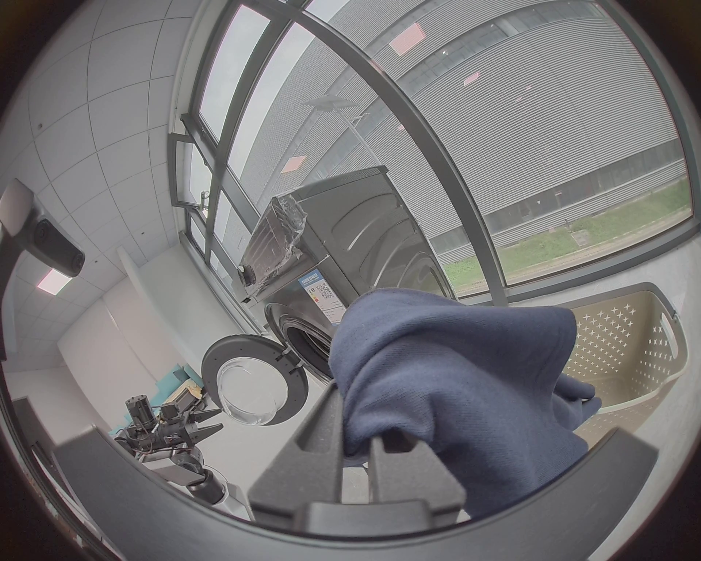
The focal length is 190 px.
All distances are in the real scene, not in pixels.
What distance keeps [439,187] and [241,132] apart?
156.0cm

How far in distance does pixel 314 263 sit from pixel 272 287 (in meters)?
0.182

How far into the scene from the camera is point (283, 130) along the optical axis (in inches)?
39.08

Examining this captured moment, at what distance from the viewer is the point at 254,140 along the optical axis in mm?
1150

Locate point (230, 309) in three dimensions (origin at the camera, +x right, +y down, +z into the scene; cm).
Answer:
(-253.5, 64.7, 358.0)

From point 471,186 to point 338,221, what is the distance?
73.6cm

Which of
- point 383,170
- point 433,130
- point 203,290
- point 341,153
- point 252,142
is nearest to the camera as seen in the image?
point 383,170

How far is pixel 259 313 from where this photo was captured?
1.998ft

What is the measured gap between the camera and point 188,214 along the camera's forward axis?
9.113ft

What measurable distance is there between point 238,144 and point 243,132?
0.149 m

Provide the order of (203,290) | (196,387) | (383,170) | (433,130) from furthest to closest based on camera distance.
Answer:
(203,290) > (196,387) > (433,130) > (383,170)

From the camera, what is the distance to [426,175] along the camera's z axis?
74.3 centimetres

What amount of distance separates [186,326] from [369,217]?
169.54 inches

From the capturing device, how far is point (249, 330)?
369.9 cm

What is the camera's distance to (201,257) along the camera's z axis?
3417 mm

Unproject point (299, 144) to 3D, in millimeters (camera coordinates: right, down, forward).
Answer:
(-315, -839, 1003)

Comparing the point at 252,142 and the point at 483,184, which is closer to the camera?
the point at 483,184

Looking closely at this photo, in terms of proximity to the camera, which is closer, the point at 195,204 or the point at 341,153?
the point at 341,153

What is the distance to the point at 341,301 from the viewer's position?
0.293 meters

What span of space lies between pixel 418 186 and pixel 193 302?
4.349 metres

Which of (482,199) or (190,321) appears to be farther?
(190,321)

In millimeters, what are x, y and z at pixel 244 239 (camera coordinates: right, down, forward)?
(-1275, -475, 2061)

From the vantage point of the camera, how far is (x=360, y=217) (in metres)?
0.364
